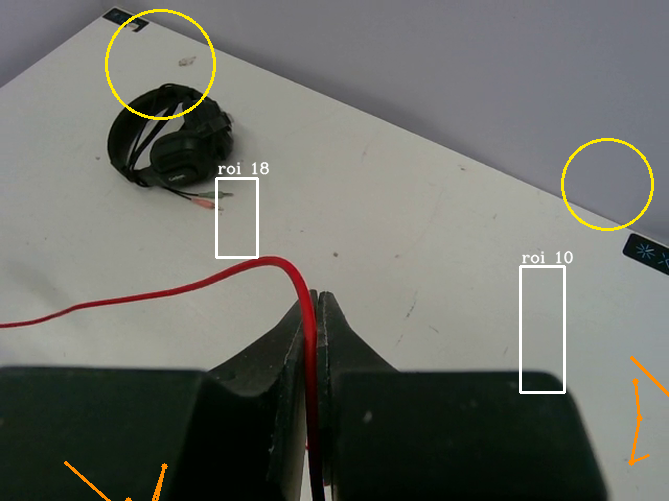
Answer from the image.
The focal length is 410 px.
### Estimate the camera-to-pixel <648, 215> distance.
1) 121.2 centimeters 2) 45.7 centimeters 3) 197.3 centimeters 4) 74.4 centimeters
2

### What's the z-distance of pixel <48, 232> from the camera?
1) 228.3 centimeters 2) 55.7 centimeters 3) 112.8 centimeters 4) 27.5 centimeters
2

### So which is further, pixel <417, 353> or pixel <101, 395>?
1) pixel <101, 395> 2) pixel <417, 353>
2

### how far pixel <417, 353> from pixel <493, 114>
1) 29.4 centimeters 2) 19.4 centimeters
1

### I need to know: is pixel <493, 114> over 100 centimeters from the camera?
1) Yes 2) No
2

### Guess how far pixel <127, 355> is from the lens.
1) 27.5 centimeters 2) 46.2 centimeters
2

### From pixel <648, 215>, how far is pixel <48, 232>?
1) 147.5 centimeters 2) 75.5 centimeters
2

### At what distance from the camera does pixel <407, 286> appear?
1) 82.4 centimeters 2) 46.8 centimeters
2

